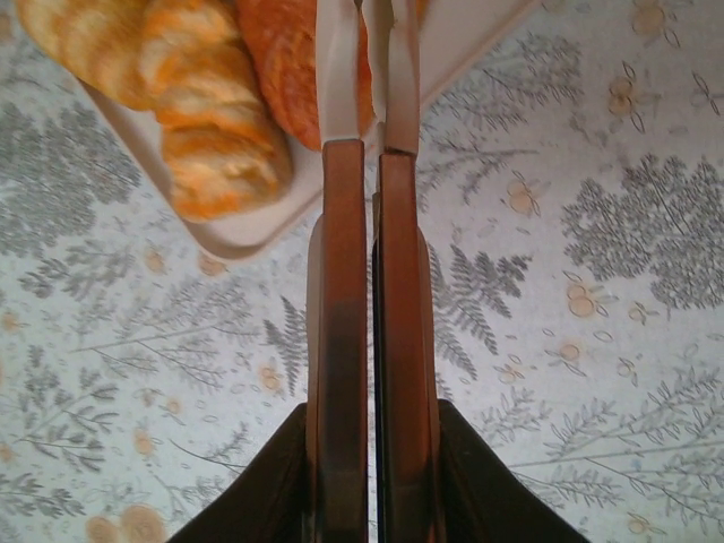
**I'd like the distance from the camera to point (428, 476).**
0.072 m

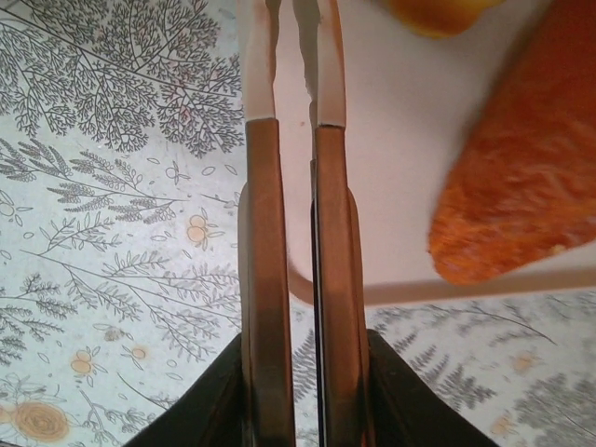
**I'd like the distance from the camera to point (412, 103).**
0.177 m

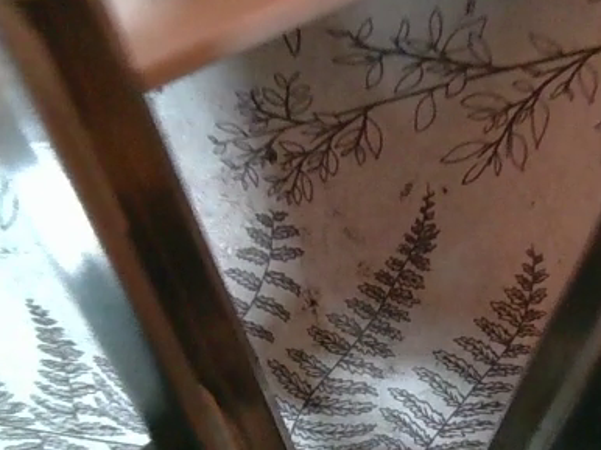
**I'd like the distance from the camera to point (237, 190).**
0.090 m

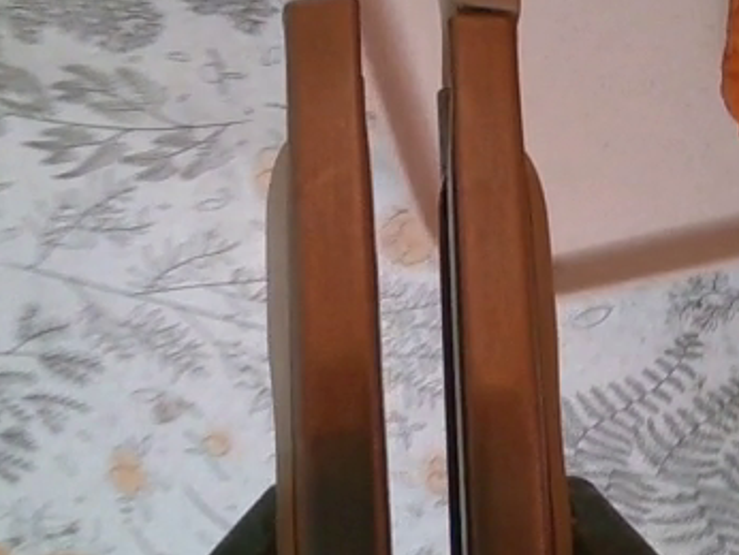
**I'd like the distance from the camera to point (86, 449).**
0.306 m

